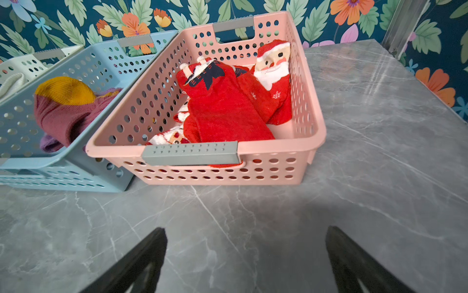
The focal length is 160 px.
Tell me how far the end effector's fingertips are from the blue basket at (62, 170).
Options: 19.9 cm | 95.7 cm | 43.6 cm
19.9 cm
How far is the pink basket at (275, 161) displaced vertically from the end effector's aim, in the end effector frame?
Up 0.8 cm.
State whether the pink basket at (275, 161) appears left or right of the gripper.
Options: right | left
right
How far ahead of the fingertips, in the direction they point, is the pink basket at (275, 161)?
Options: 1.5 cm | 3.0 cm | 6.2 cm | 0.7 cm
6.2 cm
